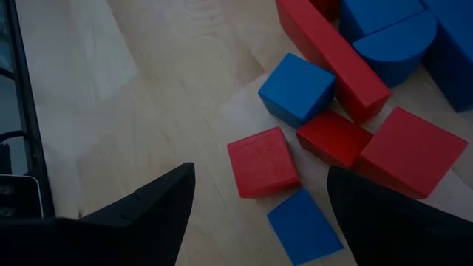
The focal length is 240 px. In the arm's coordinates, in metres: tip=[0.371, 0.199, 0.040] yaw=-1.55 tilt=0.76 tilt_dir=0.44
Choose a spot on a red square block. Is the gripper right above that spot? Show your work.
Red square block: at (411, 152)
Where the gripper would land: (266, 177)
Error right in the picture ~ 0.063 m
Error up in the picture ~ 0.008 m
Picture right, in the arm's axes = (cos(yaw), sin(yaw)) = (cos(-1.55), sin(-1.55)) = (0.021, -1.000)
Picture up, in the arm's axes = (-sin(yaw), cos(yaw)) = (1.000, 0.021)
Move = error right * picture right + error up * picture up = 0.063 * (0.021, -1.000) + 0.008 * (1.000, 0.021) = (0.009, -0.063) m
Goal = tip + move = (0.371, 0.199) + (0.009, -0.063) = (0.380, 0.136) m
Distance to move = sqrt(0.009**2 + (-0.063)**2) = 0.064 m
Lined up (within 0.02 m)? 0.064 >= 0.02, so no
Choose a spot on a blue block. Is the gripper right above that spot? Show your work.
Blue block: at (303, 229)
Where the gripper would land: (266, 177)
Error right in the picture ~ 0.013 m
Error up in the picture ~ -0.024 m
Picture right, in the arm's axes = (cos(yaw), sin(yaw)) = (cos(-1.55), sin(-1.55)) = (0.021, -1.000)
Picture up, in the arm's axes = (-sin(yaw), cos(yaw)) = (1.000, 0.021)
Move = error right * picture right + error up * picture up = 0.013 * (0.021, -1.000) + (-0.024) * (1.000, 0.021) = (-0.024, -0.014) m
Goal = tip + move = (0.371, 0.199) + (-0.024, -0.014) = (0.347, 0.185) m
Distance to move = sqrt((-0.024)**2 + (-0.014)**2) = 0.028 m
Lined up (within 0.02 m)? 0.028 >= 0.02, so no
